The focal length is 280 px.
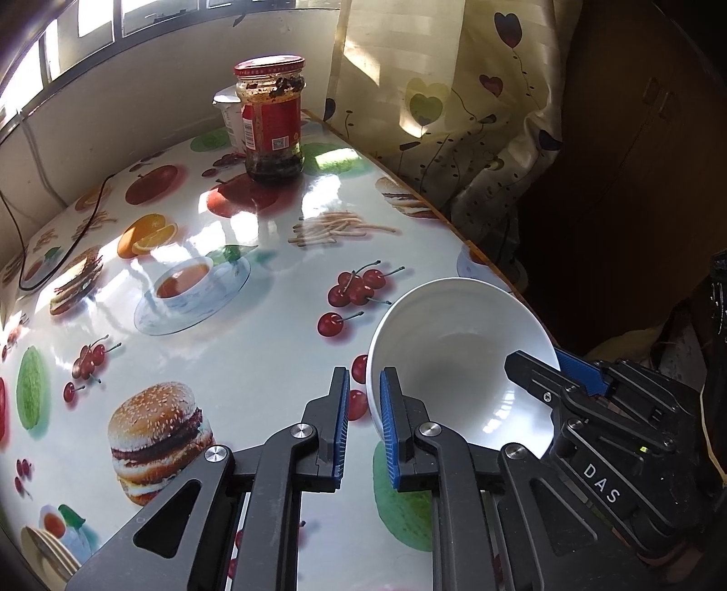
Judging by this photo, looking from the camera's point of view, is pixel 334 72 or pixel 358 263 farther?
pixel 334 72

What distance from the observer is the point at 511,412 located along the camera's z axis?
13.8 cm

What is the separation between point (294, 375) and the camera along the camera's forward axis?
0.171 meters

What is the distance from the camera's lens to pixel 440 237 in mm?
247

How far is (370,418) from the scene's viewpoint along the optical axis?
0.162 metres

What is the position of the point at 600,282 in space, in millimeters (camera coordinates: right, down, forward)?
(703, -65, 594)

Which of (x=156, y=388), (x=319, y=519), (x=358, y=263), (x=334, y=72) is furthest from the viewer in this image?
(x=334, y=72)

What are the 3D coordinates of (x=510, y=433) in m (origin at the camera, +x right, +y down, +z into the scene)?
(0.085, 0.074, 0.131)

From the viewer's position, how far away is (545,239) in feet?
2.288

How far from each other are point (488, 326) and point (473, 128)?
1.259ft

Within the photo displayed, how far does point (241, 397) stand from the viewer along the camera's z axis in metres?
0.158

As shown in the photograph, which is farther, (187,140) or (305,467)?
(187,140)

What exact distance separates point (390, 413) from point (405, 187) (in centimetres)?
26.4

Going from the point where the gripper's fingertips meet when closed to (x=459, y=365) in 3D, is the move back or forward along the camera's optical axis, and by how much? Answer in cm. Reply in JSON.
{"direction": "forward", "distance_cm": 3.2}

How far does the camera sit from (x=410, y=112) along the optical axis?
0.332 meters

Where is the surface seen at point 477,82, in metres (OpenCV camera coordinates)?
(0.203, -0.388, 0.338)

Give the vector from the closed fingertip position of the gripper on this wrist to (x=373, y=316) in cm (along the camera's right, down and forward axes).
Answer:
(0.9, -2.6, 6.8)

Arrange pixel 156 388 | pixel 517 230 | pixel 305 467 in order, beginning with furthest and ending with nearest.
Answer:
pixel 517 230 → pixel 156 388 → pixel 305 467

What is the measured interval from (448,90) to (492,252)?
0.375 meters

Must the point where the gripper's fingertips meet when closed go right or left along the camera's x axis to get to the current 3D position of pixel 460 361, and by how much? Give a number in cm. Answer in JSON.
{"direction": "right", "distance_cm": 6.2}

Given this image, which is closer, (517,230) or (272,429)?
(272,429)

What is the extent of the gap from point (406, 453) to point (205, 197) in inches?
11.88

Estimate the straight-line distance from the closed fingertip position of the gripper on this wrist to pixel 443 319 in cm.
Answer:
5.9

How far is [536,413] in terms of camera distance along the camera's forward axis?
4.90 inches

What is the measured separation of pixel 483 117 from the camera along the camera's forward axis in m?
0.359

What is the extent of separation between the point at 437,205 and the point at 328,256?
0.287 m

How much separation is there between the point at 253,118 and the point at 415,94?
245mm
